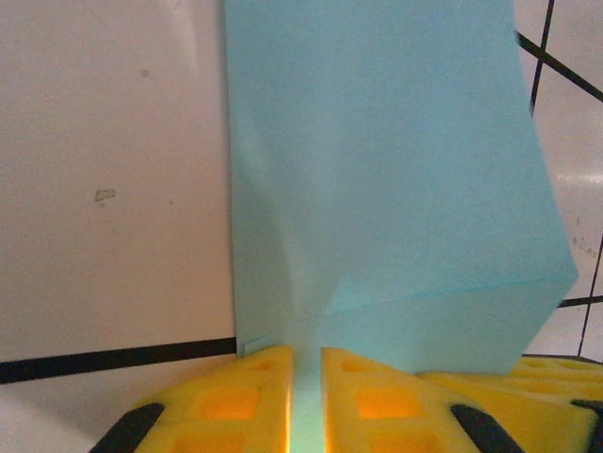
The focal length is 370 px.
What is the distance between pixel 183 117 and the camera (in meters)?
0.072

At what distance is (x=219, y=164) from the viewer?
0.254ft

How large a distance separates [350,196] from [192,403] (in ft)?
0.197

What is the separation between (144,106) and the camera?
0.068 metres

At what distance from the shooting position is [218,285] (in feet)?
0.267

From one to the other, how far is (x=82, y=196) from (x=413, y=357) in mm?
106

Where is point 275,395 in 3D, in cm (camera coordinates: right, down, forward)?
(-0.4, 3.0, 6.7)

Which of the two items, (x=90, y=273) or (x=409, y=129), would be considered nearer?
(x=90, y=273)

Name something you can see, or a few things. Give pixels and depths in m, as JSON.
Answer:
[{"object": "paper", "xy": [395, 189], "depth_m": 0.107}]

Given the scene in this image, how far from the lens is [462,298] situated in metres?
0.134

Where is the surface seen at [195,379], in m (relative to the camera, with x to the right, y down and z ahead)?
(-0.021, 0.030, 0.073)

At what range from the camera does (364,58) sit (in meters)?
0.094

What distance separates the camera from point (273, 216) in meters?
0.086

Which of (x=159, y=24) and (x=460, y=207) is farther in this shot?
(x=460, y=207)

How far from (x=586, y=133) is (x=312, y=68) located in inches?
6.11

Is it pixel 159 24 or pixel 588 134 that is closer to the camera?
pixel 159 24

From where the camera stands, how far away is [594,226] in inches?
7.55
